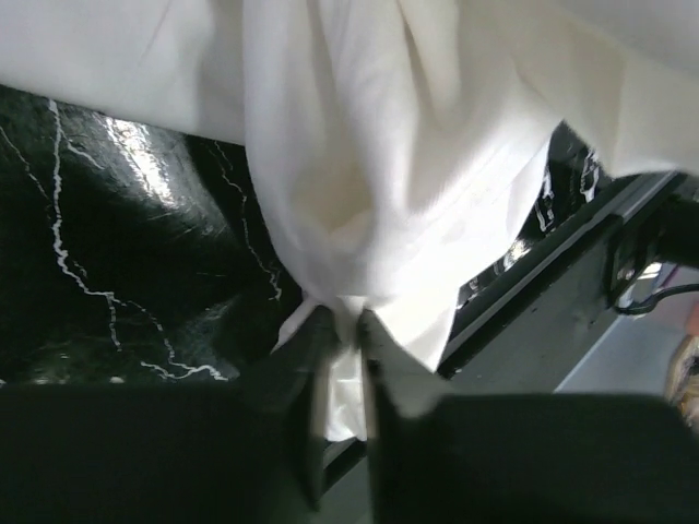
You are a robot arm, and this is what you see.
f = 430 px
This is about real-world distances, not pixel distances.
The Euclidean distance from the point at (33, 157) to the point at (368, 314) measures 0.101 meters.
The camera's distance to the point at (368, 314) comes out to 0.136 meters.
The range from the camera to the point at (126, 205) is 0.125 meters.
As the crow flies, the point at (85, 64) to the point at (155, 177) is 0.033 meters.
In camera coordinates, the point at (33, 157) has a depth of 0.108 meters.
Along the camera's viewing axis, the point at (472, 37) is 0.115 meters out.
